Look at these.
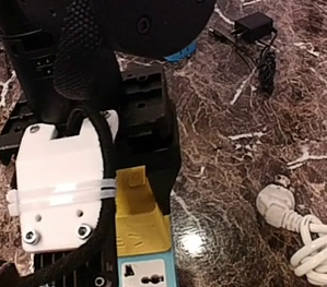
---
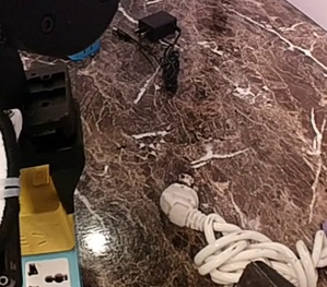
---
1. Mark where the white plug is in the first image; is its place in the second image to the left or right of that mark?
left
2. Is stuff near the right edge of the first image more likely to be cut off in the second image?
no
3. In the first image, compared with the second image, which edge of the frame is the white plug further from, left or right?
left
